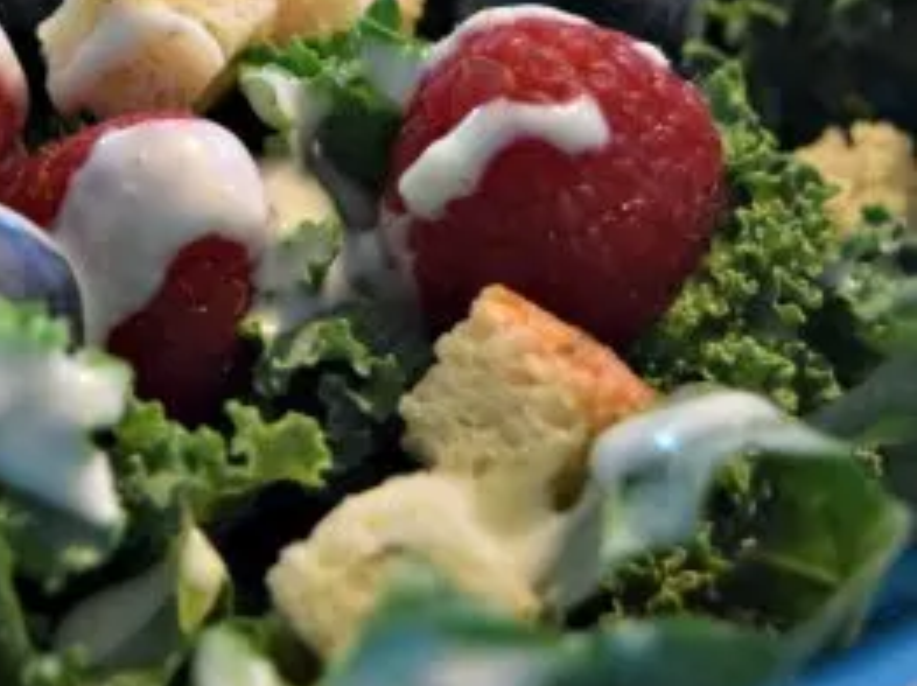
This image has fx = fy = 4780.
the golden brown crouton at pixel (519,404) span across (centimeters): 1.3
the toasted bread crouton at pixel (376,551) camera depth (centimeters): 25.1
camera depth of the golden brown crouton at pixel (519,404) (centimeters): 25.9
